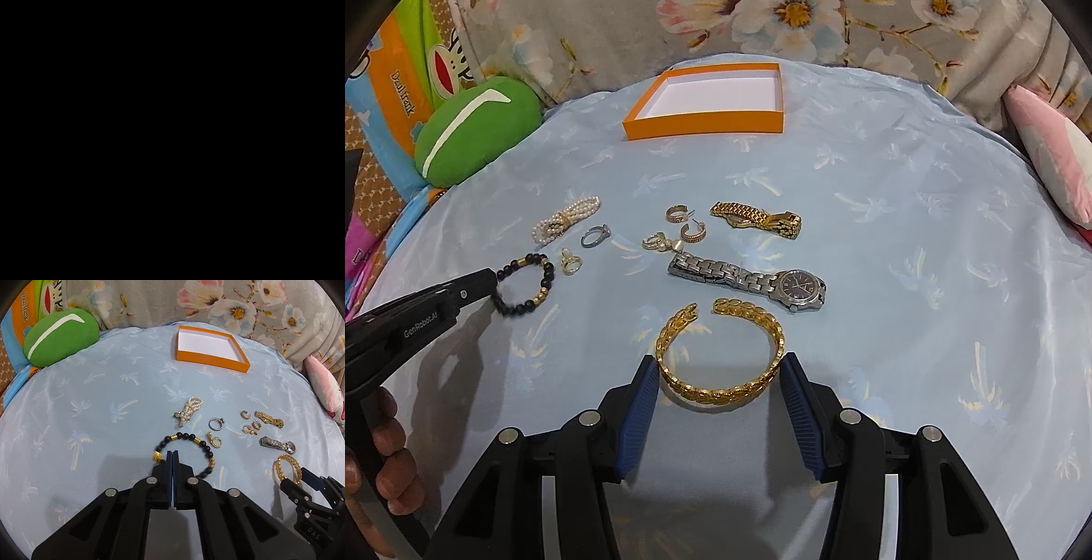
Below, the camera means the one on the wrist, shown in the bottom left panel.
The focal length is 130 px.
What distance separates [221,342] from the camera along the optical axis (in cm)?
40.6

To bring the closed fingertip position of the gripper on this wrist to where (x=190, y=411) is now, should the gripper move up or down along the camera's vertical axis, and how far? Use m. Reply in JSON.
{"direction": "up", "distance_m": 0.046}

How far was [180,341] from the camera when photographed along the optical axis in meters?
0.38

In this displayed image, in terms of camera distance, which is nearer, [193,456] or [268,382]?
[193,456]

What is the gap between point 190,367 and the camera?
0.29m

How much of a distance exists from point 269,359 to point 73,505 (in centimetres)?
67.6

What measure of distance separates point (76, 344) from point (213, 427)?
0.53 meters

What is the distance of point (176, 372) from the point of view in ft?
0.89

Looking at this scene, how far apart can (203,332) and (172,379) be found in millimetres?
318

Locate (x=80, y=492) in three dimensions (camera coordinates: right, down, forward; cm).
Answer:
(-9.8, 7.8, 10.1)

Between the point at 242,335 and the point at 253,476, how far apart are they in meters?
0.62

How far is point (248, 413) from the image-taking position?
20.7 centimetres

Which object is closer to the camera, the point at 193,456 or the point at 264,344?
the point at 193,456

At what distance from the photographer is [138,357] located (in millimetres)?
307

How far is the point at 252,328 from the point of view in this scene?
0.42 metres

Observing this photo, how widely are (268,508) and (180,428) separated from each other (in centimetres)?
16.0

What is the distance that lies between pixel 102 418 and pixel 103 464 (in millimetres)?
71

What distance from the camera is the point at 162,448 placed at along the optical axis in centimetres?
15.0

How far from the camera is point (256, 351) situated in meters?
0.41

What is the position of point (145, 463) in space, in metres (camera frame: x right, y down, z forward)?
(-0.029, 0.048, 0.137)

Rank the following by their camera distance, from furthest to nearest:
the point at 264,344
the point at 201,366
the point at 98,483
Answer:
the point at 264,344 > the point at 201,366 > the point at 98,483

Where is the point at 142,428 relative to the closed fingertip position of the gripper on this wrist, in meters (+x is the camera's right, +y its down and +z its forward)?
(-0.038, -0.024, 0.037)

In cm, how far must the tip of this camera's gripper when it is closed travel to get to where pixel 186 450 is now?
2.7

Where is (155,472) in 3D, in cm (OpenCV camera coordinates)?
(-1.3, 3.8, 9.0)

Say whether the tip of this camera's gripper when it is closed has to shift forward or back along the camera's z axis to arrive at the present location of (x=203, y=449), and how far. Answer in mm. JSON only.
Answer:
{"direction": "forward", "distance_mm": 23}

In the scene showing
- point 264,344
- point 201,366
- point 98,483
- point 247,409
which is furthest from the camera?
point 264,344

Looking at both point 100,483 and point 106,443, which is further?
point 106,443
